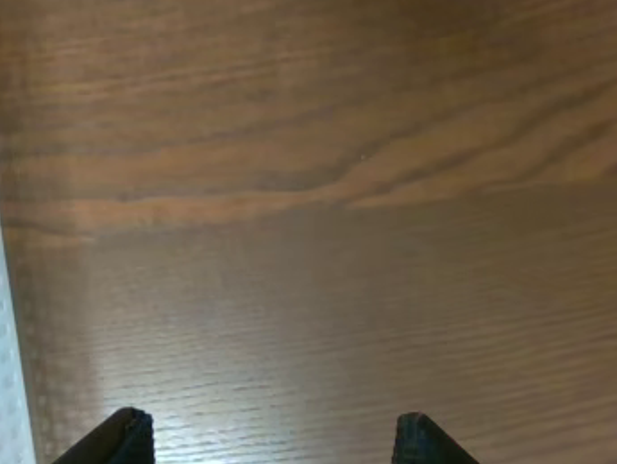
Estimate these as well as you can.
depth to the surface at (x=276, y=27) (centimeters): 32.1
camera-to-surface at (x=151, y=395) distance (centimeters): 32.0
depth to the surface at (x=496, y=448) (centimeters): 32.6
